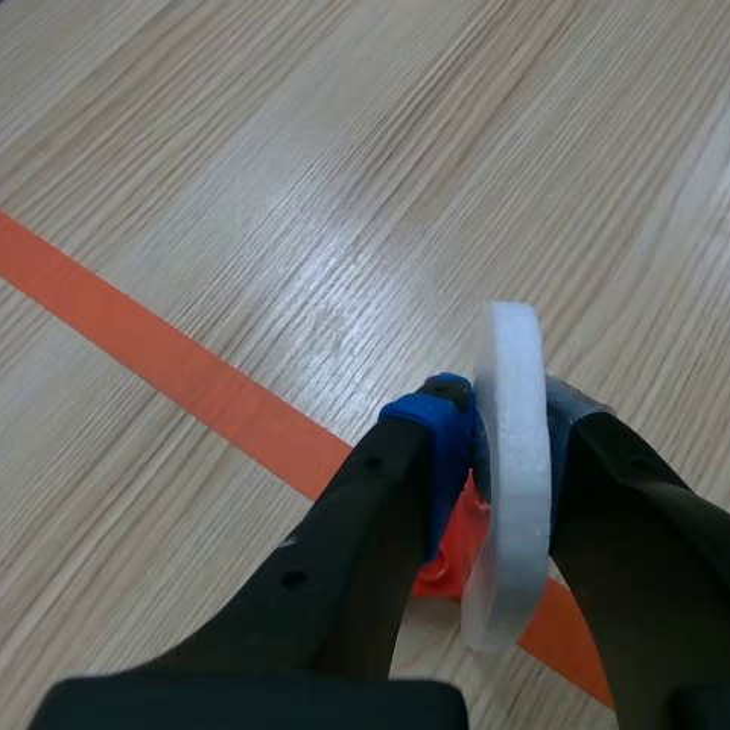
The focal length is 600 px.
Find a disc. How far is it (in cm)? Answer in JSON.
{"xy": [511, 473], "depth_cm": 11.1}
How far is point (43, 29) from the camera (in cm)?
26.7
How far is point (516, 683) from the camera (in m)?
0.159
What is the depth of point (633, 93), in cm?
22.9
